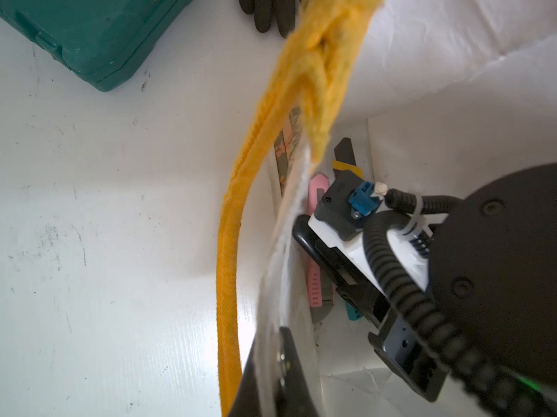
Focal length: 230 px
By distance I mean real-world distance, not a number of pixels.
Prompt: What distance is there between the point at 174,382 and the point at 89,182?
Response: The segment joining the point at 174,382 and the point at 89,182 has a length of 207 millimetres.

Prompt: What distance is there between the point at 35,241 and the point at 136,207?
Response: The segment joining the point at 35,241 and the point at 136,207 has a length of 89 millimetres.

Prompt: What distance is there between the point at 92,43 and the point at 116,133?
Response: The segment joining the point at 92,43 and the point at 116,133 has a length of 73 millimetres.

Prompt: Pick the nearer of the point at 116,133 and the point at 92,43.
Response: Of the point at 116,133 and the point at 92,43, the lower depth value goes to the point at 92,43.

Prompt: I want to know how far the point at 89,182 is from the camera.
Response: From where the picture was taken, the point at 89,182 is about 221 millimetres away.

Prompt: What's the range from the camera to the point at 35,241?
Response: Relative to the camera, the point at 35,241 sits at a depth of 210 millimetres.

